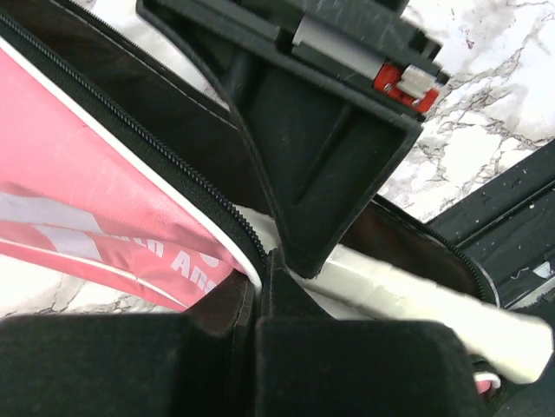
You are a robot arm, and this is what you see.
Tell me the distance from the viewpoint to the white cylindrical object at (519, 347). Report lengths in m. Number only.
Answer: 0.141
